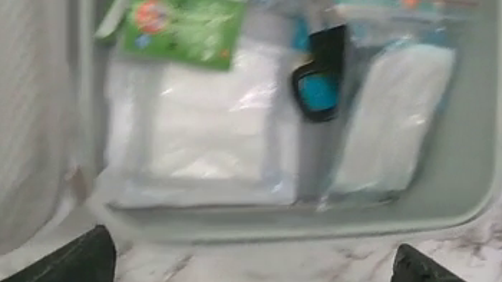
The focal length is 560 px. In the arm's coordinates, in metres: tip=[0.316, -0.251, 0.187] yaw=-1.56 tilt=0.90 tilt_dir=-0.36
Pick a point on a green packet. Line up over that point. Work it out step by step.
Green packet: pixel (159, 19)
Going straight down, the gripper lands at: (130, 208)
Offset right in the image ≈ 0.009 m
Offset up in the image ≈ 0.090 m
Image right, in the arm's axes = (cos(yaw), sin(yaw)) = (cos(-1.56), sin(-1.56)) = (0.011, -1.000)
Image up, in the arm's axes = (-sin(yaw), cos(yaw)) = (1.000, 0.011)
Move = offset right × image right + offset up × image up = 0.009 × (0.011, -1.000) + 0.090 × (1.000, 0.011) = (0.090, -0.008) m
Target = tip + move = (0.316, -0.251) + (0.090, -0.008) = (0.406, -0.259) m
Length of the move = √(0.090² + (-0.008)²) = 0.090 m
Already lined up (within 0.02 m)? 0.090 ≥ 0.02, so no
